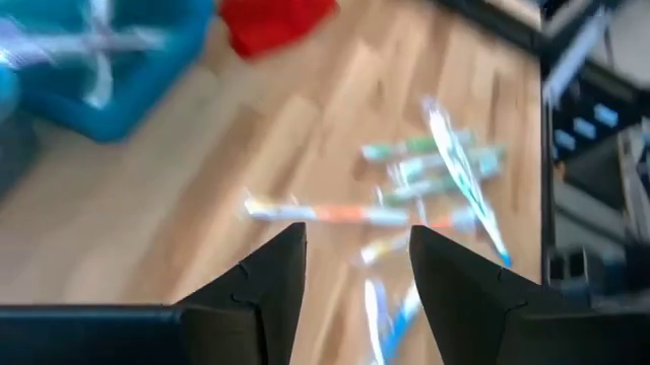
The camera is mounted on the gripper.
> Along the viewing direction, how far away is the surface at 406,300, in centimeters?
Estimated at 32.5 cm.
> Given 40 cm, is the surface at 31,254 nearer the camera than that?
yes
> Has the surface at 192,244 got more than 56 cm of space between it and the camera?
no
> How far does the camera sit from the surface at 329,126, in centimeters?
Around 39.1 cm.
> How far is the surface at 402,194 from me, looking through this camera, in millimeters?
378 mm from the camera.
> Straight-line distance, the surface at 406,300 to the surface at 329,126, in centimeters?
It's about 21.0 cm.
